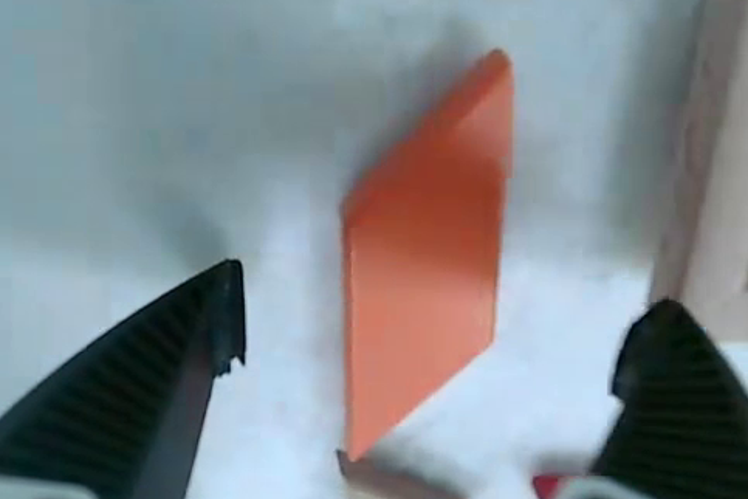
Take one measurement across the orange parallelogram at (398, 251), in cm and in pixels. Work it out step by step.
Actual span ≈ 2.6 cm
Edges: (345, 246), (497, 262)
Apparent span = √((497 - 345)² + (262 - 246)²) = 153 px
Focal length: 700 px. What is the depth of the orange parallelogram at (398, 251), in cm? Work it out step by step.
Depth = focal length · actual span / apparent span = 700 · 2.6 / 153 = 11.9 cm
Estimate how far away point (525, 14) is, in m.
0.107
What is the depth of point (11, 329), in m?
0.125
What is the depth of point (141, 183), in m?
0.115
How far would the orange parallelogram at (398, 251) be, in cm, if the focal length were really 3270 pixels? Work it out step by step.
Depth = focal length · actual span / apparent span = 3270 · 2.6 / 153 = 55.6 cm
